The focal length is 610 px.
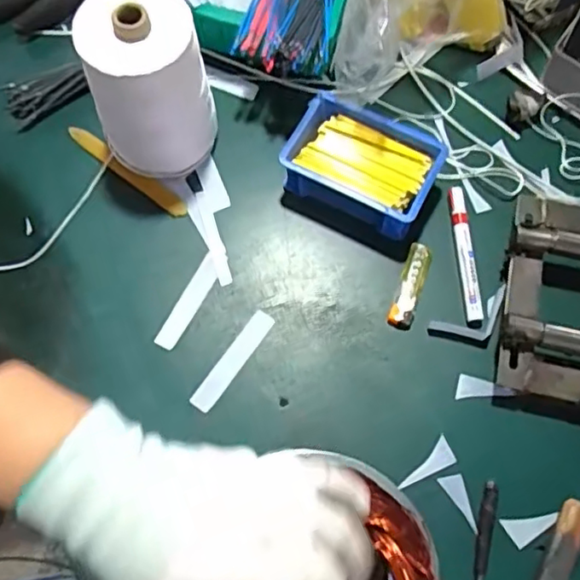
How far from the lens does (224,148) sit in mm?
679

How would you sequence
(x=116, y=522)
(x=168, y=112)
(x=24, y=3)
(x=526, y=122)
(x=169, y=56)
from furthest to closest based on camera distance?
(x=24, y=3) → (x=526, y=122) → (x=168, y=112) → (x=169, y=56) → (x=116, y=522)

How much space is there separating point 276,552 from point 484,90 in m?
0.611

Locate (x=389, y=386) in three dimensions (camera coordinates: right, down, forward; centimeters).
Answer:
(9.6, 9.3, 59.2)

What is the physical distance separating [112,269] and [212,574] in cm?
42.5

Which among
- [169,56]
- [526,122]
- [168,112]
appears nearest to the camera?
[169,56]

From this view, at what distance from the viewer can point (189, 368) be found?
59.6 cm

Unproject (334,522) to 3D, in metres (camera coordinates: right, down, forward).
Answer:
(0.023, 0.120, 0.316)

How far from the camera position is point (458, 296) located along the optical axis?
1.966 ft

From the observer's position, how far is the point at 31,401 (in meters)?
0.294

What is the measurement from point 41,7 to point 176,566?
692 millimetres

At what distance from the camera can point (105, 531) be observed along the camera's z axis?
0.279 m

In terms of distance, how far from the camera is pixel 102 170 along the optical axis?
2.179 ft

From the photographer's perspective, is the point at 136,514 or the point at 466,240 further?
the point at 466,240

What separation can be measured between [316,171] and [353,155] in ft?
0.142

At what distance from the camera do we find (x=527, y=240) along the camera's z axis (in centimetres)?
58.1

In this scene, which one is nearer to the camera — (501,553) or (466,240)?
(501,553)

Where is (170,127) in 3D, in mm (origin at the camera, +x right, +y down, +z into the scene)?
(-120, -163, 617)

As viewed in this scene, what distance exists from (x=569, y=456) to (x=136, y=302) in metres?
0.438

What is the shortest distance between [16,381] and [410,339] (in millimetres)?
394

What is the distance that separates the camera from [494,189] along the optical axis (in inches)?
25.51

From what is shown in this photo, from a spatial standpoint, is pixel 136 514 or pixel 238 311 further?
pixel 238 311

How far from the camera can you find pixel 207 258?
638mm
